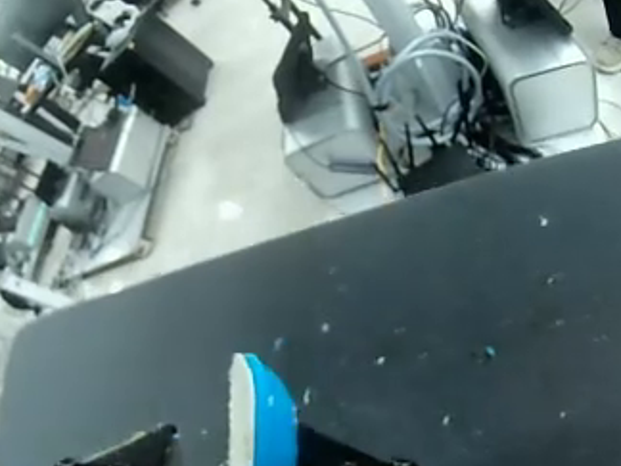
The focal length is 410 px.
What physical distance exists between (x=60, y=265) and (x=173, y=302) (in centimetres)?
242.5

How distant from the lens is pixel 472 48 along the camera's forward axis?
822 millimetres

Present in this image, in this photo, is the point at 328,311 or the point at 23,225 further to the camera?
the point at 23,225

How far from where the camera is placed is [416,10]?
949 millimetres

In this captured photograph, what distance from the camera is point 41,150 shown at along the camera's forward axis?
171.1cm

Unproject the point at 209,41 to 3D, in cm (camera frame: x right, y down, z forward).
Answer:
(-60.7, -129.7, 243.8)

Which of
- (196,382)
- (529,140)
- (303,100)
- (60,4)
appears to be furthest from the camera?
(60,4)

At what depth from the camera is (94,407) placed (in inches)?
11.74

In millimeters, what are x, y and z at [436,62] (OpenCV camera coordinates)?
(309, -405, 874)

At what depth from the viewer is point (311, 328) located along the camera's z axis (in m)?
0.218

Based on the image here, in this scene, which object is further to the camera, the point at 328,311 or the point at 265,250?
the point at 265,250

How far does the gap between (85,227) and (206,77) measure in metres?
1.082

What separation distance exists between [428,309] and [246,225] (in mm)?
1261

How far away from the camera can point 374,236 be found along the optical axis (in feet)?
0.731

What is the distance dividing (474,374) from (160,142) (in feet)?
6.683

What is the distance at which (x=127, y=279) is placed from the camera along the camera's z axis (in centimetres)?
172.0

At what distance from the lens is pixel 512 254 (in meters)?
0.175

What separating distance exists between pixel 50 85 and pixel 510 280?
7.537ft

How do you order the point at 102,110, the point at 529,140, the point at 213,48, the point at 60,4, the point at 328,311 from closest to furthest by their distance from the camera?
the point at 328,311
the point at 529,140
the point at 60,4
the point at 102,110
the point at 213,48

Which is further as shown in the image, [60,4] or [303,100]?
[60,4]

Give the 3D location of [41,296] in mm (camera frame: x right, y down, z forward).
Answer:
(-853, 184, 1078)

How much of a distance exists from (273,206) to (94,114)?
1.486m

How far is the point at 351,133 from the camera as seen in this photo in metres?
0.917
